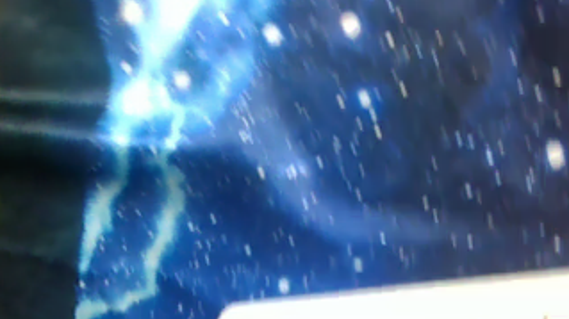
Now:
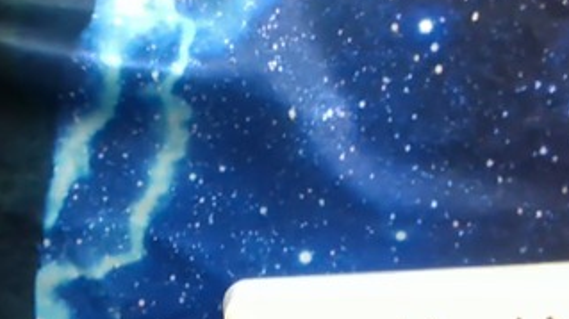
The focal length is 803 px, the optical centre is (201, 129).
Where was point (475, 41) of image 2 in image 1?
[405, 107]
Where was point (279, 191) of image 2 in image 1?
[258, 233]
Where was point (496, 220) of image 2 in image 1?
[436, 246]
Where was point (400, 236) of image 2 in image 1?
[357, 263]
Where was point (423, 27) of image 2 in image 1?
[363, 99]
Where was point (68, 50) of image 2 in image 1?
[89, 135]
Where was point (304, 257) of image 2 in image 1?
[282, 285]
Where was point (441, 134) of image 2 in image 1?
[384, 182]
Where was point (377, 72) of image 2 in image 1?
[328, 136]
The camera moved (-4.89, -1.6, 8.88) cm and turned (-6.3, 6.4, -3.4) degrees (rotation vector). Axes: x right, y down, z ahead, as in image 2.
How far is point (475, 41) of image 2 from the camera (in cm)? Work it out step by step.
Match in image 1: (405, 107)
Lens distortion: small
Without the rotation = (405, 107) rotated by (6.3, -6.4, 3.4) degrees = (317, 29)
Parallax in x = 317 - 475 = -158 px
Pixels from centre = 317 - 201 = 116 px
Depth = (focal length * move right - pixels from centre * move ahead) / parallax = (803 * (-4.89) - 116 * 8.88) / (-158) = (-3926.67 - 1030.08) / (-158) = -4956.75 / (-158) = 31.4 cm
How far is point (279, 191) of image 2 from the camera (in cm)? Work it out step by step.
Match in image 1: (258, 233)
Lens distortion: small
Without the rotation = (258, 233) rotated by (6.3, -6.4, 3.4) degrees = (164, 145)
Parallax in x = 164 - 279 = -115 px
Pixels from centre = 164 - 201 = -37 px
Depth = (focal length * move right - pixels from centre * move ahead) / parallax = (803 * (-4.89) - (-37) * 8.88) / (-115) = (-3926.67 - (-328.56)) / (-115) = -3598.11 / (-115) = 31.3 cm
